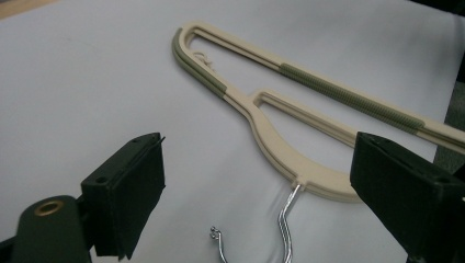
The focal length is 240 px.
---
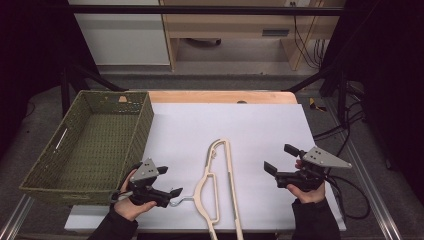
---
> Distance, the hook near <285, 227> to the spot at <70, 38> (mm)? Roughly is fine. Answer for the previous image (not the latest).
324 millimetres
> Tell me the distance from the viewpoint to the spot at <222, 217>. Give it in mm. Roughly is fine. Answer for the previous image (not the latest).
173 millimetres
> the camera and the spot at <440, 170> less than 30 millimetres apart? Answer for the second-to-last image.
no
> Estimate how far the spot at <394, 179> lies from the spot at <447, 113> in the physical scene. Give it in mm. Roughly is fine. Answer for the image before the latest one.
255 millimetres
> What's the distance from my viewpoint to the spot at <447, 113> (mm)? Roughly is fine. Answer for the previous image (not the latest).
253 millimetres
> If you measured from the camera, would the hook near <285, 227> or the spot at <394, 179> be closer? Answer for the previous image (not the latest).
the spot at <394, 179>
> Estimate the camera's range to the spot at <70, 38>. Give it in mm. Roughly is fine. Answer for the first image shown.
290 millimetres
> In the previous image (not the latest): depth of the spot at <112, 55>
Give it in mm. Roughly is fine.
275 millimetres
